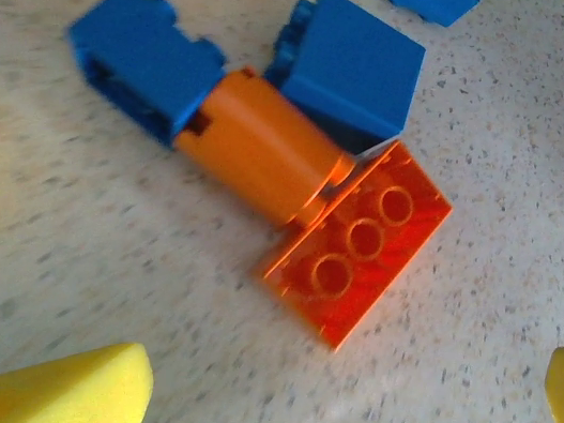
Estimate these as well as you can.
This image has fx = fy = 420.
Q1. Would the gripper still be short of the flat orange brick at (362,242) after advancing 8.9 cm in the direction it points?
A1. Nope.

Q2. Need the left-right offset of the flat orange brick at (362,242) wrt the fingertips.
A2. 0.5 cm right.

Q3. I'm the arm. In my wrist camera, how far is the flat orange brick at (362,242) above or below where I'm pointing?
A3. 0.4 cm up.

